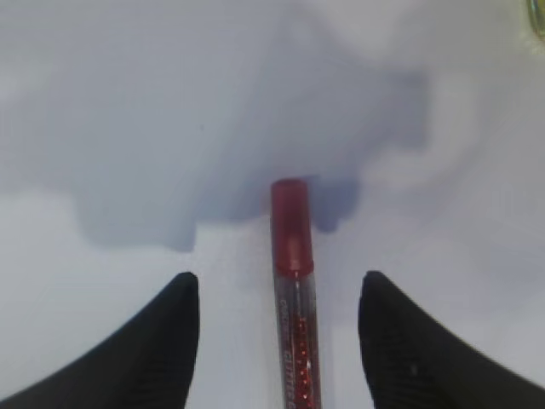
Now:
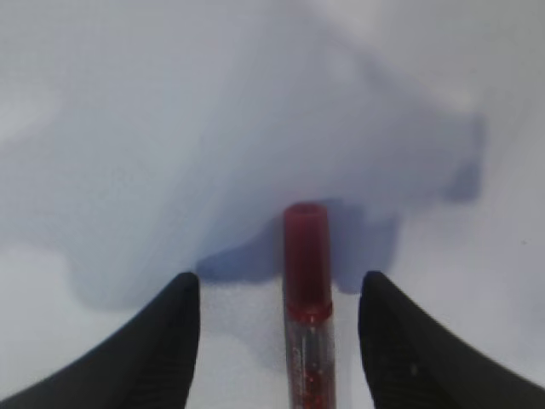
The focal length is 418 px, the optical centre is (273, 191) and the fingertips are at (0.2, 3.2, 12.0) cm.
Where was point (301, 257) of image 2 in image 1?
[286, 223]
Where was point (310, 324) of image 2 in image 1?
[295, 278]
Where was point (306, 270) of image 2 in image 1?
[290, 234]
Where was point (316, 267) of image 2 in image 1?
[298, 231]
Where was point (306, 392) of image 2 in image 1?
[292, 336]
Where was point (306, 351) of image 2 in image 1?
[292, 301]
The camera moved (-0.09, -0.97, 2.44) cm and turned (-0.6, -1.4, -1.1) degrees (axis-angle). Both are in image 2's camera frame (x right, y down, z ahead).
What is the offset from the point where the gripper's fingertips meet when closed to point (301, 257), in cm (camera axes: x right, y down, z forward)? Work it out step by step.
In image 1: (286, 223)
Lens distortion: small
Without the rotation = (286, 223) rotated by (0.6, 1.4, 1.1) degrees = (296, 219)
Parallax in y = 219 - 257 = -38 px
Pixels from centre = 219 - 191 = 28 px
Depth = (focal length * move down - pixels from centre * move ahead) / parallax = (418 * (-0.97) - 28 * 2.44) / (-38) = (-405.46 - 68.32) / (-38) = -473.78 / (-38) = 12.5 cm
Right of the camera = (x - centre x) * depth / focal length = (301 - 273) * 12.5 / 418 = 0.8 cm
Down from the camera = (y - centre y) * depth / focal length = (257 - 191) * 12.5 / 418 = 2.0 cm
From the fingertips = (right, down, depth) - fingertips = (0.8, 2.0, 12.5) - (0.2, 3.2, 12.0) = (0.6, -1.2, 0.5) cm
If I closed now, would that point be between the fingertips? maybe
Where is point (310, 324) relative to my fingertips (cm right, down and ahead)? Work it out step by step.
In image 1: (295, 278)
Lens distortion: small
Without the rotation = (295, 278) rotated by (0.6, 1.4, 1.1) degrees = (304, 274)
Parallax in y = 274 - 324 = -50 px
Pixels from centre = 274 - 191 = 83 px
Depth = (focal length * move down - pixels from centre * move ahead) / parallax = (418 * (-0.97) - 83 * 2.44) / (-50) = (-405.46 - 202.52) / (-50) = -607.98 / (-50) = 12.2 cm
Right of the camera = (x - centre x) * depth / focal length = (310 - 273) * 12.2 / 418 = 1.1 cm
Down from the camera = (y - centre y) * depth / focal length = (324 - 191) * 12.2 / 418 = 3.9 cm
From the fingertips = (right, down, depth) - fingertips = (1.1, 3.9, 12.2) - (0.2, 3.2, 12.0) = (0.9, 0.7, 0.2) cm
If I closed now, would that point be between the fingertips? yes
